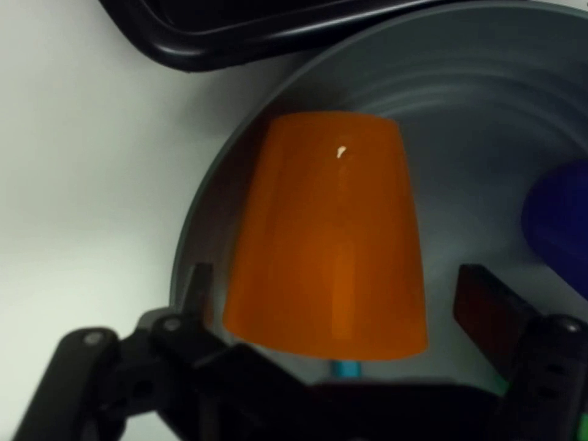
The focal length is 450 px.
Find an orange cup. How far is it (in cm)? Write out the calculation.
Position in the image: (324, 302)
Opposite edges: (325, 112), (325, 358)
Size in the image = 358 - 112 = 246 px
Physical size ≈ 8.1 cm
Distance = focal length * physical size / size in the image = 450 * 8.1 / 246 = 14.8 cm
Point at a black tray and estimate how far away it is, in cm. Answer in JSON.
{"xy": [196, 34], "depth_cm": 16.9}
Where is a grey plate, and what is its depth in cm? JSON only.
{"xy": [501, 77], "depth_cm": 18.7}
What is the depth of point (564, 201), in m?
0.185
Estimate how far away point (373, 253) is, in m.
0.146
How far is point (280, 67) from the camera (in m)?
0.197
